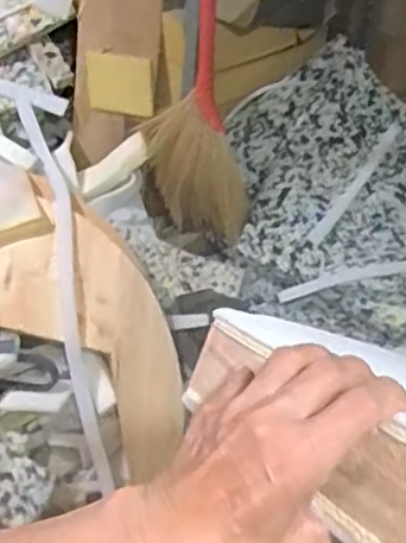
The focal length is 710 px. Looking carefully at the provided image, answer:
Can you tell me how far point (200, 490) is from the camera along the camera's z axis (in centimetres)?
33.0

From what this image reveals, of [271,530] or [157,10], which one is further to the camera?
[157,10]

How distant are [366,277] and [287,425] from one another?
137.9 cm

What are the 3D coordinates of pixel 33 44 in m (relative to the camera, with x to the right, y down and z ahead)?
(-0.462, -0.622, 1.938)

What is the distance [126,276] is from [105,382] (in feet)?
0.812

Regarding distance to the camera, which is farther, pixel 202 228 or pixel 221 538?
pixel 202 228

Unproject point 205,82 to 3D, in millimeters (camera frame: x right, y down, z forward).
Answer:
(7, -419, 1548)

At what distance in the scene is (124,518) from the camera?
0.334 meters

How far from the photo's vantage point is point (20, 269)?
160.5 cm

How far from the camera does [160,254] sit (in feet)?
5.901

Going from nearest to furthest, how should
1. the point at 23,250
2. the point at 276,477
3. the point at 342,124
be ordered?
the point at 276,477 < the point at 23,250 < the point at 342,124

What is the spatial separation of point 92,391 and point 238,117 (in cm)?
75.3

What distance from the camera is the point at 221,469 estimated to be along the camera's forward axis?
33.0 centimetres

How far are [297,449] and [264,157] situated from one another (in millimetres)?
1517

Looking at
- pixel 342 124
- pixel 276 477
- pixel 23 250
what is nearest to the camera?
pixel 276 477

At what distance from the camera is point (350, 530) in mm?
341

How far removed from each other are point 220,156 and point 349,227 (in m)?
0.371

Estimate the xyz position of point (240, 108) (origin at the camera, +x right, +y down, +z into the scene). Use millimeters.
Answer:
(95, -416, 1780)

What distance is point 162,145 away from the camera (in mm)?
1701

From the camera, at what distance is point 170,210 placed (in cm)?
188.7

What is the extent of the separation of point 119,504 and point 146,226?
5.084 feet

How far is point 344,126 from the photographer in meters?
1.783

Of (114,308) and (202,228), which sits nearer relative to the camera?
(114,308)
